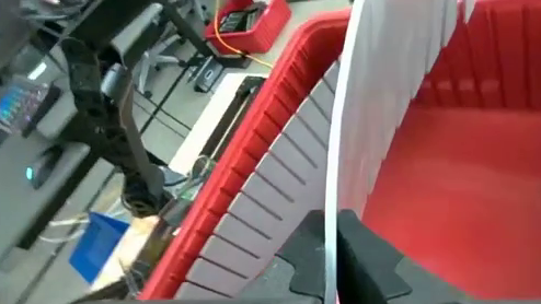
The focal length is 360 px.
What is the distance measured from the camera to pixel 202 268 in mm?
420

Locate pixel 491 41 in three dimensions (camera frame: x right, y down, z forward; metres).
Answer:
(0.274, -0.138, 0.424)

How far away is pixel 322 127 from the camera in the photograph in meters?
0.53

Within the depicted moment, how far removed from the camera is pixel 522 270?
1.231 ft

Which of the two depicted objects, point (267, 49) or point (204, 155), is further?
point (267, 49)

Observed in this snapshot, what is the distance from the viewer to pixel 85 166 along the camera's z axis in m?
0.96

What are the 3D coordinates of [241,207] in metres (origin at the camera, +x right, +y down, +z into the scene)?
(-0.035, 0.069, 0.445)

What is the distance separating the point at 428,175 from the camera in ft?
1.69

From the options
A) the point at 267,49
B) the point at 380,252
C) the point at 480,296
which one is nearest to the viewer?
the point at 380,252

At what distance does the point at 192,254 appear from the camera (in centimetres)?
43.1

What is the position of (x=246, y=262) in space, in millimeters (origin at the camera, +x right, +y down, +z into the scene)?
(-30, 145, 463)

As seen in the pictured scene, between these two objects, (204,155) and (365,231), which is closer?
(365,231)

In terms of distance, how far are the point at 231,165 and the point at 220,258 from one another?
11.8 cm

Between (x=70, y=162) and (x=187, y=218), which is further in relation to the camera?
(x=70, y=162)

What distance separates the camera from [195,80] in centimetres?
268.1

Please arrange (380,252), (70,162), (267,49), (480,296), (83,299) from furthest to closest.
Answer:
1. (267,49)
2. (70,162)
3. (83,299)
4. (480,296)
5. (380,252)

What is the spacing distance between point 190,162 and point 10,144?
2.244 ft

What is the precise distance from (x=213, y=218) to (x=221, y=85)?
0.61m

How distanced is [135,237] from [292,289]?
808 millimetres

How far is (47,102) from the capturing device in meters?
0.98

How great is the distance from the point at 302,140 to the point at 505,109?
0.971ft

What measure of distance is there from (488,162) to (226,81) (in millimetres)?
704

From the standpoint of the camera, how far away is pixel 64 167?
945mm
